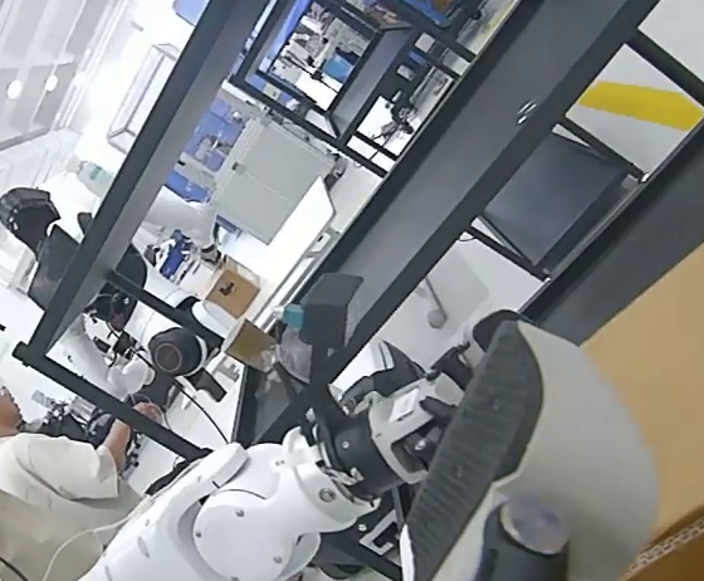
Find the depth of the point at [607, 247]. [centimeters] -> 103.2
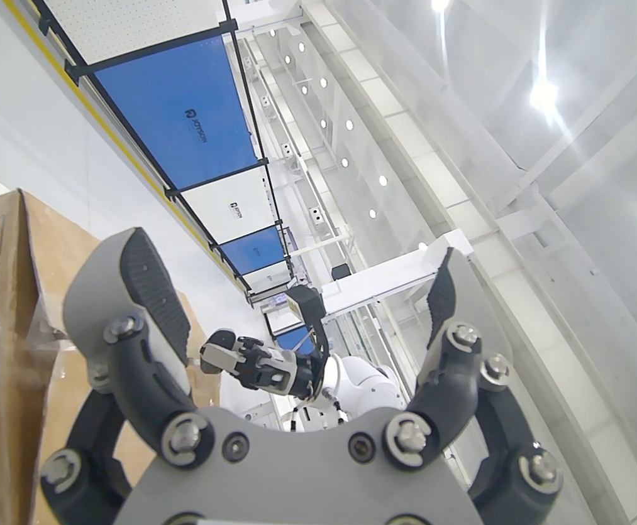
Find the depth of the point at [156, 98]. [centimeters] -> 214.0
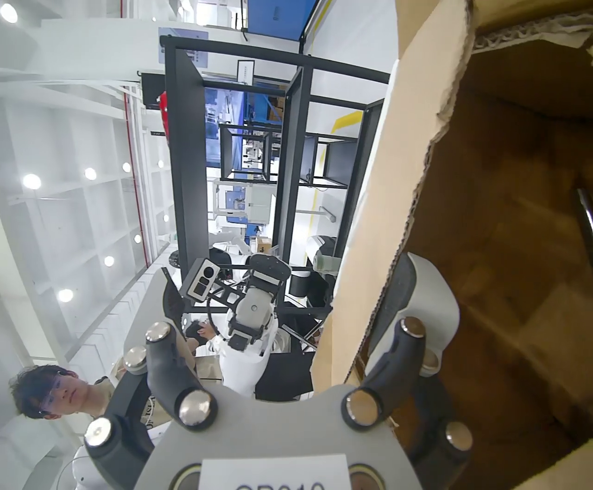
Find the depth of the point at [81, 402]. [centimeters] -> 74.7
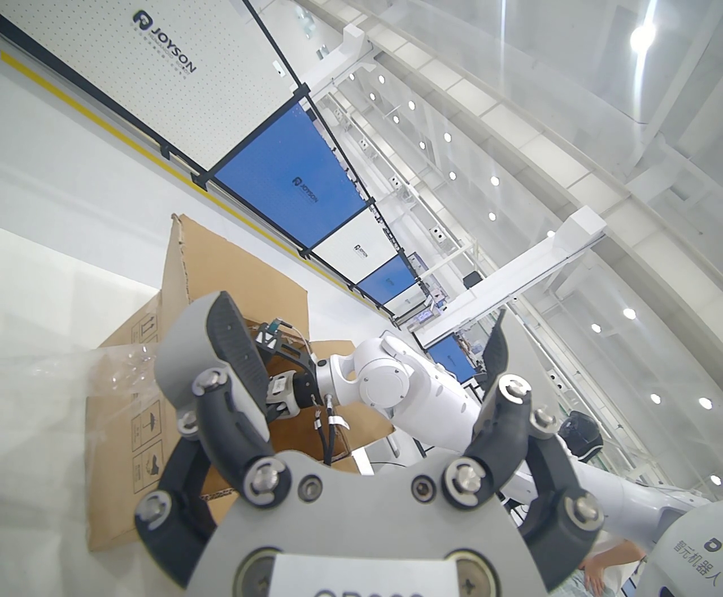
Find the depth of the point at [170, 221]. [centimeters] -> 161.1
